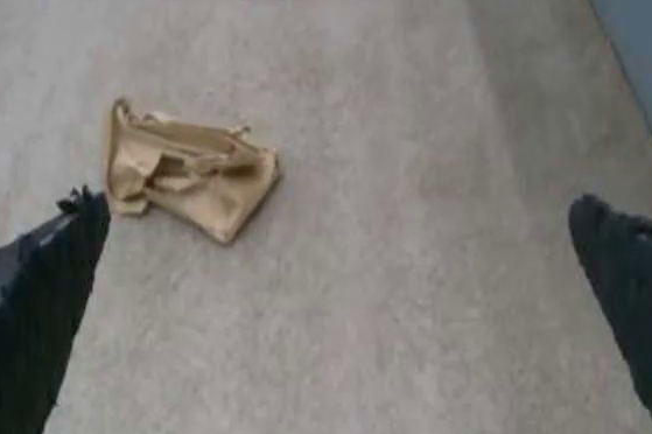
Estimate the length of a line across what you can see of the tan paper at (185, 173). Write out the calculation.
Actual size ≈ 15.1 cm
Edges: (106, 155), (267, 192)
Size in the image = √((267 − 106)² + (192 − 155)²) = 165 px
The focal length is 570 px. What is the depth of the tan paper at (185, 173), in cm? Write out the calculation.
Depth = focal length × actual size ÷ size in the image = 570 × 15.1 ÷ 165 = 52.2 cm
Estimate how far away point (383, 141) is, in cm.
52.3
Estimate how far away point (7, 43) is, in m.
0.701
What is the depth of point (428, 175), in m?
0.494
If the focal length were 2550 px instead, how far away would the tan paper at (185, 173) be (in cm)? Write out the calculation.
Depth = focal length × actual size ÷ size in the image = 2550 × 15.1 ÷ 165 = 233.4 cm
